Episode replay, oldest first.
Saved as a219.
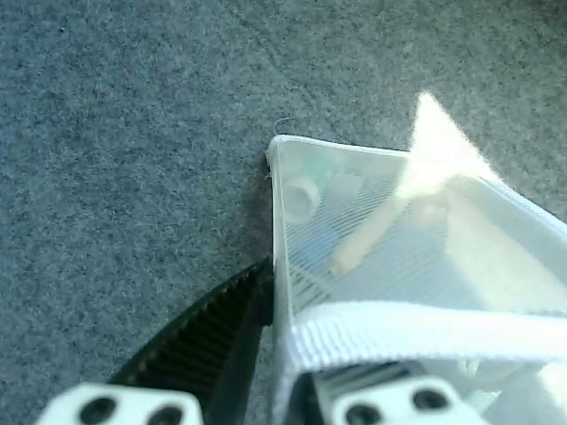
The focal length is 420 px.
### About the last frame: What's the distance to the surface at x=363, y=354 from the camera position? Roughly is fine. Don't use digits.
Eighty-nine millimetres.

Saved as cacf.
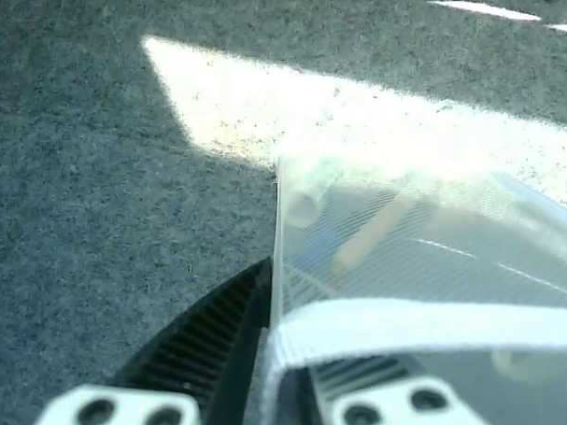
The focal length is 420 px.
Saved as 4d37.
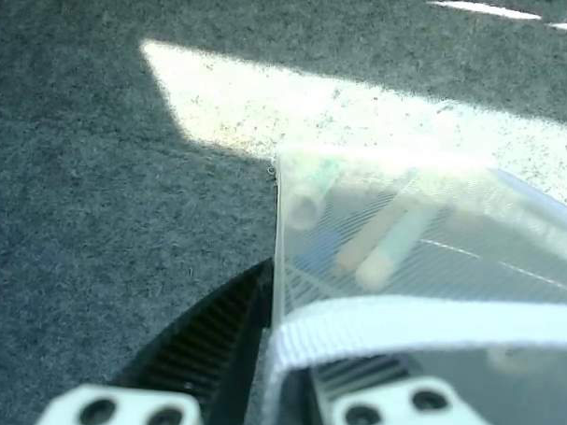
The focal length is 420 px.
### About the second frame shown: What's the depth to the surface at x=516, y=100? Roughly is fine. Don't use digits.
Two hundred eighty millimetres.

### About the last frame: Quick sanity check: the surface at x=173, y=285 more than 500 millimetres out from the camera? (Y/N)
N.

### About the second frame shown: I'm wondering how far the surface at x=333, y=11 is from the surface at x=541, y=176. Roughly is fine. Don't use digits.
One hundred seventy-seven millimetres.

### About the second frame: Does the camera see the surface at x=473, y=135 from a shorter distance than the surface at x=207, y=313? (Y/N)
N.

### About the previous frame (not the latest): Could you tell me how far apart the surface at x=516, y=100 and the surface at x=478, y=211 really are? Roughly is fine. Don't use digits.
Eighty-six millimetres.

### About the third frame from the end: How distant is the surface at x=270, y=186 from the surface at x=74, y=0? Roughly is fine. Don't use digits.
One hundred eighty-four millimetres.

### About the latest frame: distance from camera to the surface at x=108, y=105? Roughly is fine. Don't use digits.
Two hundred eighty-nine millimetres.

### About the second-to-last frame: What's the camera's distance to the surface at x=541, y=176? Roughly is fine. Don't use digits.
Two hundred seventy-three millimetres.

